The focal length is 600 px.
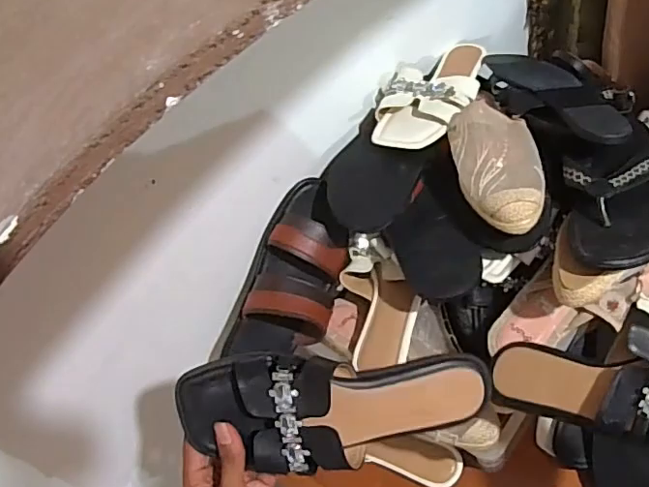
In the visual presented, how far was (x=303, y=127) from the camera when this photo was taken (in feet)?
2.158

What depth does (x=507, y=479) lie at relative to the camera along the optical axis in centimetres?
68.9

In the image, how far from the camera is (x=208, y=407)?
444mm

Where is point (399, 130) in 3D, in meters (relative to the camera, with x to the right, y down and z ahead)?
(0.081, -0.126, 0.657)

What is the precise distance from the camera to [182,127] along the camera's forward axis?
0.534 m

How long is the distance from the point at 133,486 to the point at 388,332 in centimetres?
41.3

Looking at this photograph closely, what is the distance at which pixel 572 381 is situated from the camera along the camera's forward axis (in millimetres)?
469

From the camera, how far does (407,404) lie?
17.89 inches

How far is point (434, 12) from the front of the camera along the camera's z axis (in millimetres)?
706

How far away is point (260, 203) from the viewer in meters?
0.673

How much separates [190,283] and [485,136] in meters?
0.354

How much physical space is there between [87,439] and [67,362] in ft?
0.401

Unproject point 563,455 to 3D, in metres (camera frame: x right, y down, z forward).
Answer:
(0.292, 0.267, 0.668)

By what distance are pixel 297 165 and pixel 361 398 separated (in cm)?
31.7

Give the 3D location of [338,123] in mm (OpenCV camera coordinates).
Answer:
(14, -140, 694)

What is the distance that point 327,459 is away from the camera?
432 millimetres
